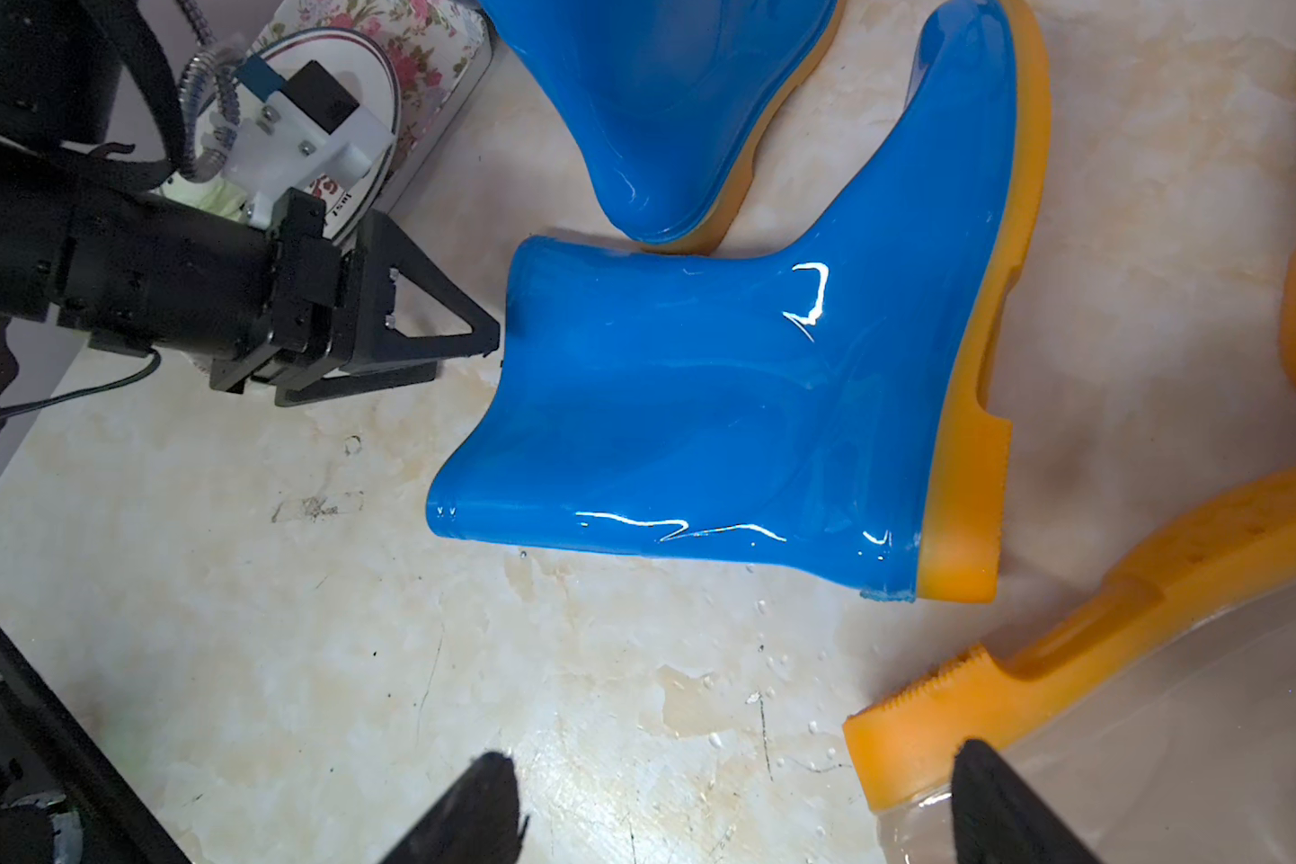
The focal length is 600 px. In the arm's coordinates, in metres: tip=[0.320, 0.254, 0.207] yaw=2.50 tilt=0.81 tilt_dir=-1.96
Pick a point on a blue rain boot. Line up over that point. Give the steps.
Blue rain boot: pixel (734, 408)
Going straight down, the gripper lands at: (845, 698)
Gap right in the picture ≈ -0.041 m
Gap up in the picture ≈ 0.117 m
Picture right, in the arm's axes = (cos(yaw), sin(yaw)) = (cos(2.50), sin(2.50)) = (-0.801, 0.598)
Picture up, in the arm's axes = (-sin(yaw), cos(yaw)) = (-0.598, -0.801)
Move = gap right · picture right + gap up · picture up = -0.041 · (-0.801, 0.598) + 0.117 · (-0.598, -0.801) = (-0.037, -0.118) m
Goal = tip + move = (0.320, 0.254) + (-0.037, -0.118) = (0.283, 0.136) m
Distance to move = √((-0.037)² + (-0.118)²) = 0.124 m
Lined up to begin with (within 0.02 m)? 0.124 ≥ 0.02, so no
